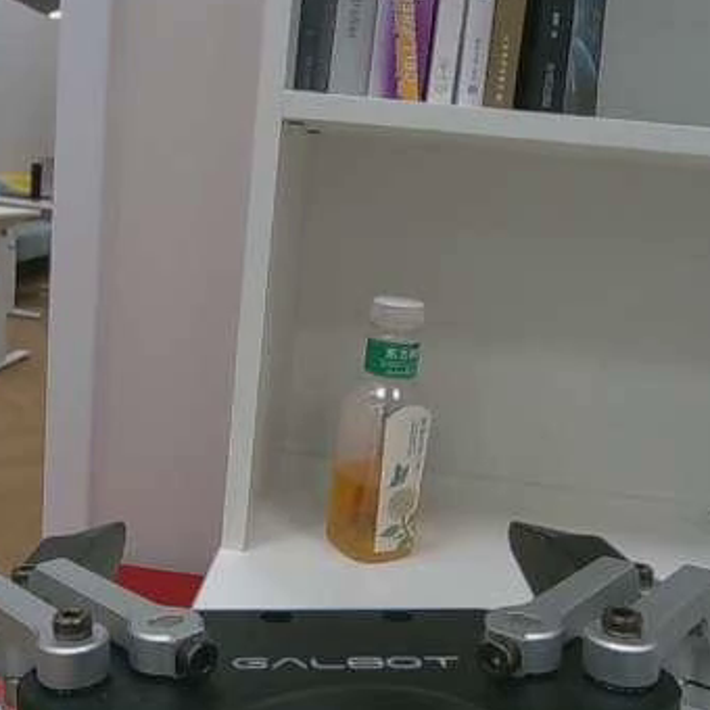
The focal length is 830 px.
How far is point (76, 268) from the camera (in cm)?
86.7
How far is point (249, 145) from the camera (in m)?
0.82
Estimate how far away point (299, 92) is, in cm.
56.2
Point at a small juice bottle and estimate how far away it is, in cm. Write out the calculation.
Location: (383, 422)
Edge pixels: (366, 559), (401, 298)
Size in the image = sqrt((401 - 366)^2 + (559 - 298)^2) = 263 px
True size: about 20.3 cm
Distance from the camera = focal length * true size / size in the image = 830 * 20.3 / 263 = 64.1 cm
